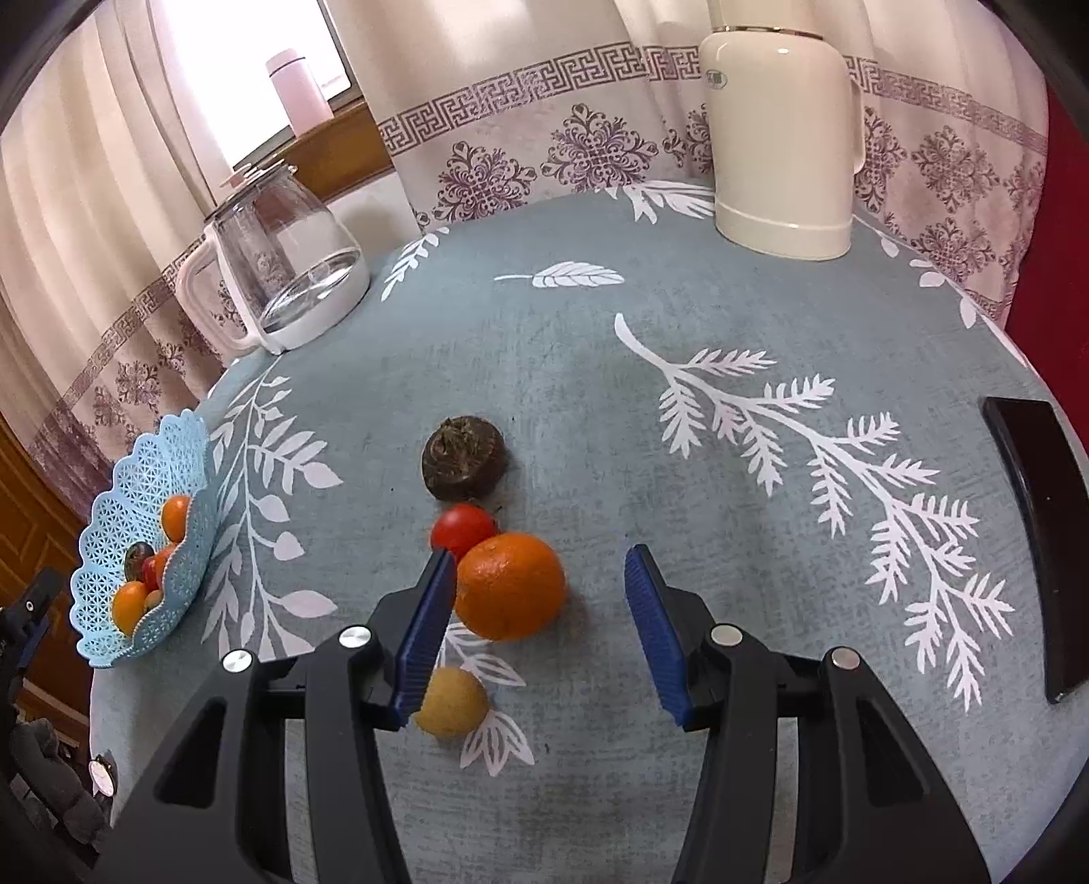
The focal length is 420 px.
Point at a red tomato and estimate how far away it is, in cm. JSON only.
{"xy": [463, 526], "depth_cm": 15.9}
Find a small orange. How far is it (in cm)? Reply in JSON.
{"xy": [512, 587], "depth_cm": 12.9}
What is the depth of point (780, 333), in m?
0.206
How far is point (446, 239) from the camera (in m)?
0.429
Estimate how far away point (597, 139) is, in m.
0.407
